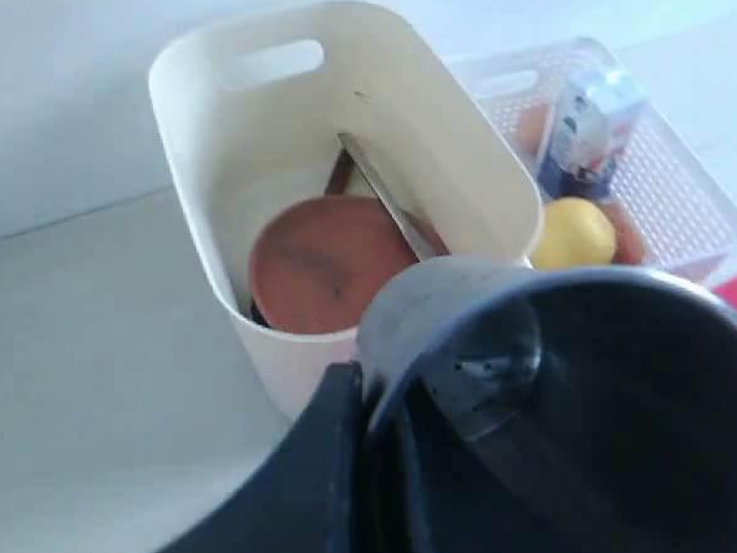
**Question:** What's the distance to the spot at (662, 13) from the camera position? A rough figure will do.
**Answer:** ~60 cm

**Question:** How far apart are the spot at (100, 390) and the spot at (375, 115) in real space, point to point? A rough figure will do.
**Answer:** ~28 cm

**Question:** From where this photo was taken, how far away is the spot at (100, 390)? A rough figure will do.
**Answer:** ~42 cm

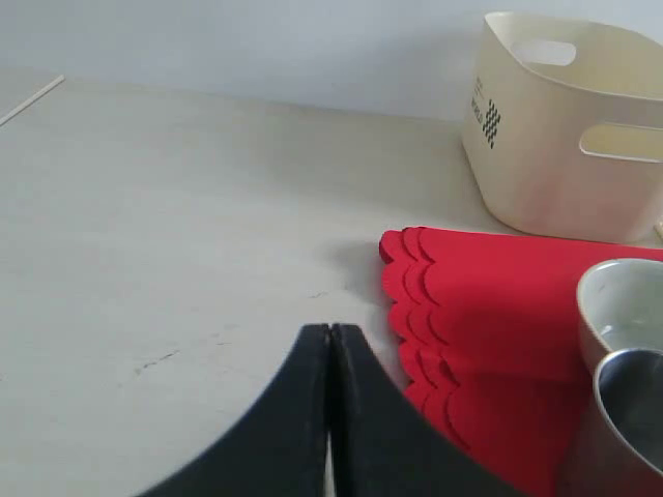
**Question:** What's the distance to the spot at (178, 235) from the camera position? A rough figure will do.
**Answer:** ~42 cm

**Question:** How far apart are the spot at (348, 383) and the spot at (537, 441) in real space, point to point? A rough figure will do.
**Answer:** ~24 cm

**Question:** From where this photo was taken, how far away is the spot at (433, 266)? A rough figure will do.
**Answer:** ~39 cm

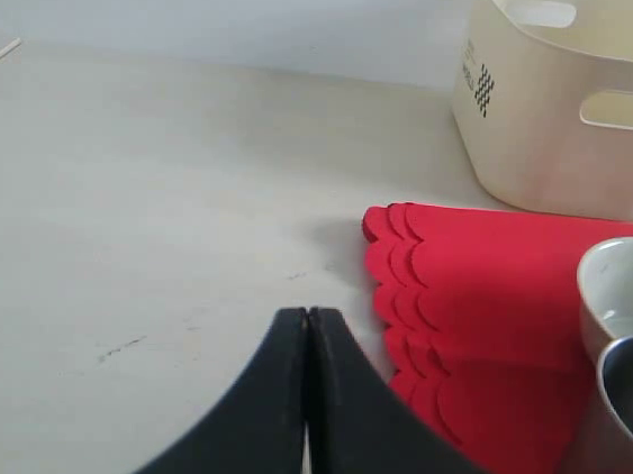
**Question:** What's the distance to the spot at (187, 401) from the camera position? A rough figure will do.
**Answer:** ~30 cm

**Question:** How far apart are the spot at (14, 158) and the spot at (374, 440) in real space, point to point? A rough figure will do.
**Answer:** ~48 cm

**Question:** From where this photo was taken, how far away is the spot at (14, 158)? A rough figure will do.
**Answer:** ~46 cm

